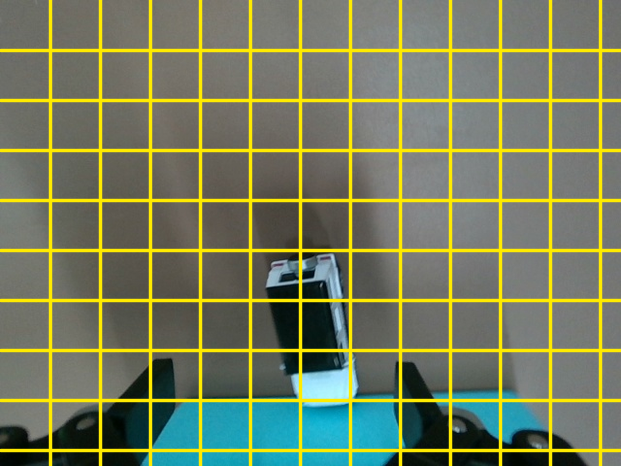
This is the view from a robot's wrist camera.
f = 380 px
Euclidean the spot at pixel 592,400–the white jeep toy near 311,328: 24 centimetres
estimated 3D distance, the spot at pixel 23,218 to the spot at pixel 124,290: 11 centimetres
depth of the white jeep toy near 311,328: 26 centimetres
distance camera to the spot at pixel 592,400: 30 centimetres
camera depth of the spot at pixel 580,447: 31 centimetres
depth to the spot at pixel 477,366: 31 centimetres
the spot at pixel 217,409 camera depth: 33 centimetres
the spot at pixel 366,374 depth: 32 centimetres
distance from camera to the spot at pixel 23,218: 32 centimetres
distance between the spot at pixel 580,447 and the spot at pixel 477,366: 11 centimetres
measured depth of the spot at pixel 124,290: 33 centimetres
